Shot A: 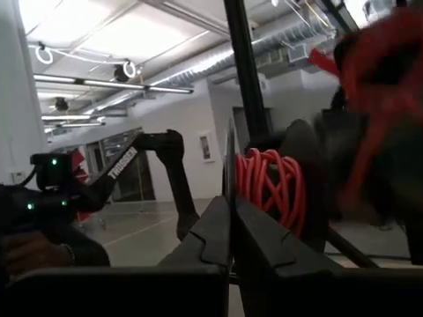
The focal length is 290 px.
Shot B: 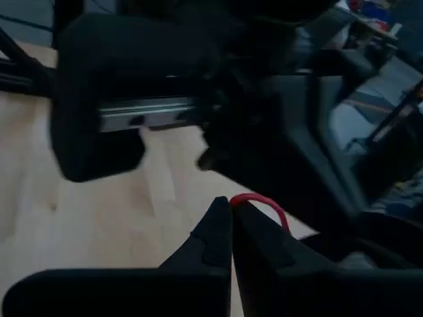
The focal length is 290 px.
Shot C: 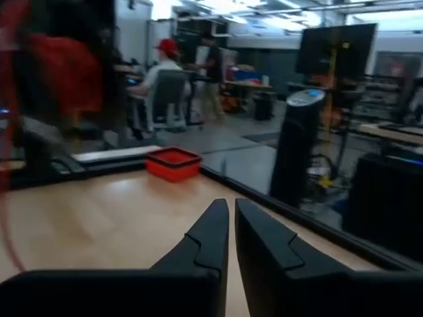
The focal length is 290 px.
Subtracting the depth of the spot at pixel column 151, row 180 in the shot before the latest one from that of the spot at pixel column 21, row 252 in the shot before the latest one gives -0.16 meters.
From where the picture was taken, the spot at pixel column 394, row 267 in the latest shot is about 0.45 meters away.
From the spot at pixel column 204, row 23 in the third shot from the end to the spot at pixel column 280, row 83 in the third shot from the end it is 2.32 meters.
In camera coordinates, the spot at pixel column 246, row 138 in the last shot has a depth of 4.63 meters.
